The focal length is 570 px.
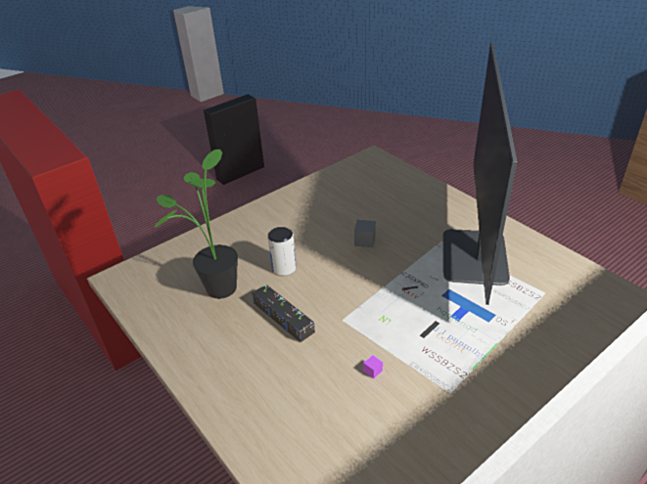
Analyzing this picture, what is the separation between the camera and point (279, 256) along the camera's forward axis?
4.910ft

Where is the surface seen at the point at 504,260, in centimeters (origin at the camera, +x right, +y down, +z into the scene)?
(48.5, 5.0, 153.6)

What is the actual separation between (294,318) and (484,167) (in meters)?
0.607

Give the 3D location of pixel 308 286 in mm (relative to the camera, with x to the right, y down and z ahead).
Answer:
(-39, 116, 1508)

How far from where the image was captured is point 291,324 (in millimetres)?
1352

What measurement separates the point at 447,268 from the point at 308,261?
1.234 ft

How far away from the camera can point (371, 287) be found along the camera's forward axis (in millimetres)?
1492

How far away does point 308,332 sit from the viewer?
136.1cm

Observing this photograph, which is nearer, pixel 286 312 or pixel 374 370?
pixel 374 370

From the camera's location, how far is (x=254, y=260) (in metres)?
1.598

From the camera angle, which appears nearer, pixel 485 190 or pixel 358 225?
pixel 485 190

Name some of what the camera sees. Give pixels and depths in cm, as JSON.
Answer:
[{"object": "block", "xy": [364, 233], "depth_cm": 159.2}, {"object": "monitor", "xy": [488, 196], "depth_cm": 132.3}, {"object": "box", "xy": [283, 313], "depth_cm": 138.0}]

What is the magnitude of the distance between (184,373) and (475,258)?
806 millimetres

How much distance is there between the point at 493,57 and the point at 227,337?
945mm

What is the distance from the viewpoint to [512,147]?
107.7 cm

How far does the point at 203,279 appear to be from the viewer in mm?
1436

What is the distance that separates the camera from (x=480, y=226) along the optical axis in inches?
57.14
